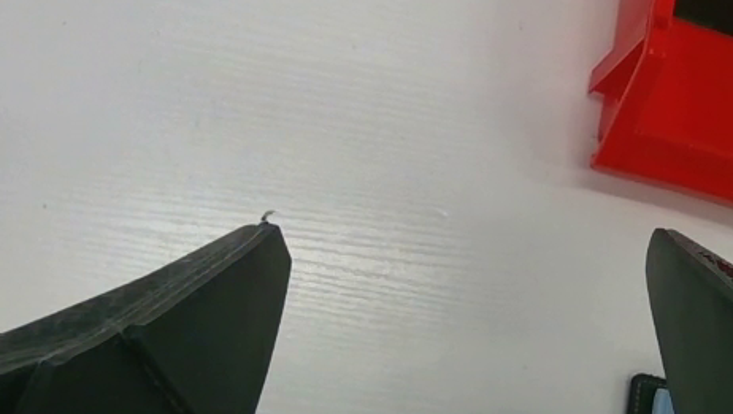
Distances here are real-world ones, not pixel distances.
The point at (722,314) and the point at (203,373) sit about 7.9cm from each other.
The point at (240,32) and the point at (459,45) sit about 11.2cm from each other.
The point at (379,319) and the point at (140,184) sit about 12.5cm from each other.
The point at (140,184) appears at a camera distance of 33.3cm.
The point at (308,32) and the point at (722,314) differ in depth, and the closer of them is the point at (722,314).
As far as I can tell, the point at (379,319) is 32.8cm from the camera.
